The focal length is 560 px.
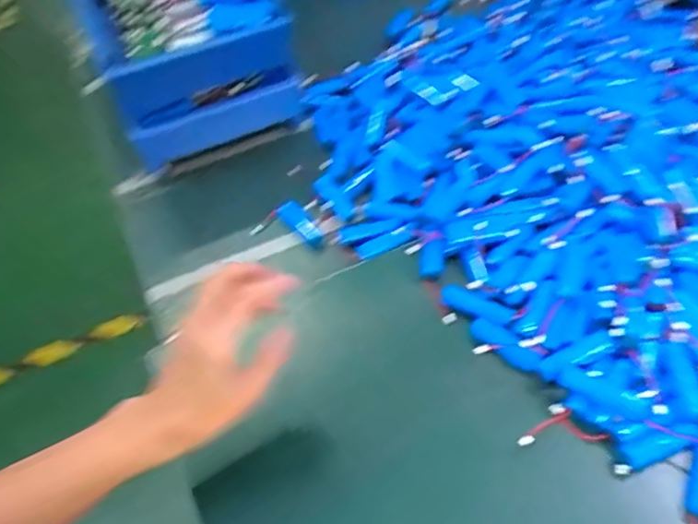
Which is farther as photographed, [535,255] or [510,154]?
[510,154]

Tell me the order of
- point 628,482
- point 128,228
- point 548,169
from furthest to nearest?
point 128,228
point 548,169
point 628,482

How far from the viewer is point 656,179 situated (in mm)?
617

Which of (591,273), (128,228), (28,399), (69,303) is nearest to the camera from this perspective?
(591,273)

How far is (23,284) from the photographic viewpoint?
5.114 ft

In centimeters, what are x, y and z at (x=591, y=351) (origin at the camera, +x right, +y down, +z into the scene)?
(21.7, 7.9, 50.2)

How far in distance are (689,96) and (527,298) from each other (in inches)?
15.50

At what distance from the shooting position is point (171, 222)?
0.737 metres

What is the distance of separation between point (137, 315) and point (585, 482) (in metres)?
1.236

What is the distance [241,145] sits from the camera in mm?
736

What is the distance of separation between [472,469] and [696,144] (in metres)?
0.452

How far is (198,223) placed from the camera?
73.3 cm

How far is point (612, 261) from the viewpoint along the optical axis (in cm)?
56.9

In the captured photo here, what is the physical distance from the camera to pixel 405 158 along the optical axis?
2.241 feet

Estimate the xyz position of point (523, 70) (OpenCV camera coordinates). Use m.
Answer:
(0.237, -0.260, 0.764)

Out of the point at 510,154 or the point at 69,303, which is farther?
the point at 69,303

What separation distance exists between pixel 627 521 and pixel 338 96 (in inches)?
23.88

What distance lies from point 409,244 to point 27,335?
55.05 inches

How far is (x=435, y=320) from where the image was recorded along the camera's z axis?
1.836 feet

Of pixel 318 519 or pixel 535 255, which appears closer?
pixel 318 519

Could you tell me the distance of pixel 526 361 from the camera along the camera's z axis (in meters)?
0.507

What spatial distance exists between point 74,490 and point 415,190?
45.7 cm

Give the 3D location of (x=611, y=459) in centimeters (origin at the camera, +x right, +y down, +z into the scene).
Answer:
(21.6, 16.2, 46.1)
